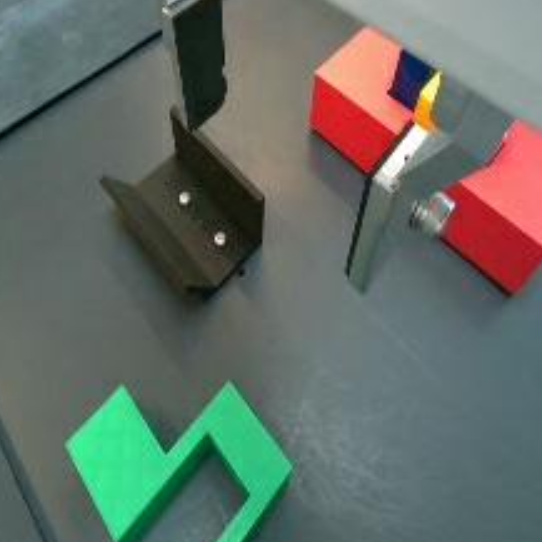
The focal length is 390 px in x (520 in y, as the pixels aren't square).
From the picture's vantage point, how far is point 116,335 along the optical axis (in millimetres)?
313

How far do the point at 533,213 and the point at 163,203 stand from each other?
0.313 metres

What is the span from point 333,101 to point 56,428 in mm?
321

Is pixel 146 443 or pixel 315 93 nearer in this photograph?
pixel 146 443

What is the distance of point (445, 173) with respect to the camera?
104 millimetres

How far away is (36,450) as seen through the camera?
0.274 meters

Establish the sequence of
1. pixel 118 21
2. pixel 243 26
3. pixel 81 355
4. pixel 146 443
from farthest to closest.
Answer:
pixel 243 26, pixel 118 21, pixel 81 355, pixel 146 443

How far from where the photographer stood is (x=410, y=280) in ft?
1.139

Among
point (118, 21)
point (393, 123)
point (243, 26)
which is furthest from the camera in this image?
point (243, 26)

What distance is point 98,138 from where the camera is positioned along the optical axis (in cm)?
40.6

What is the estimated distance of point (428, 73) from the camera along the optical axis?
336mm

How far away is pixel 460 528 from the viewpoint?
267 millimetres

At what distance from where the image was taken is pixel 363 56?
15.50 inches

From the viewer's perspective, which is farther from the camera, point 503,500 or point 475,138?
point 503,500

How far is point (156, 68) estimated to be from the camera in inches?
18.06

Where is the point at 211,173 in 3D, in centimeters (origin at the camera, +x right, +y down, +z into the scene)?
(-5.5, -6.7, 35.3)

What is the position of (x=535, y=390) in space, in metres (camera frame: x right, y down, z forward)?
(0.205, 0.070, 0.310)

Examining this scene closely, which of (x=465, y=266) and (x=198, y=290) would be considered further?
(x=465, y=266)

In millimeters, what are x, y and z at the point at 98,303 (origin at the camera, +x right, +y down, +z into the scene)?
(-147, 21, 325)

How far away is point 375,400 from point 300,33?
0.364 metres

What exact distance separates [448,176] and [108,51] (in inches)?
17.90

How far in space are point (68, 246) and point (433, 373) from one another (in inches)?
12.78

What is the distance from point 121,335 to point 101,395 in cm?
3.9
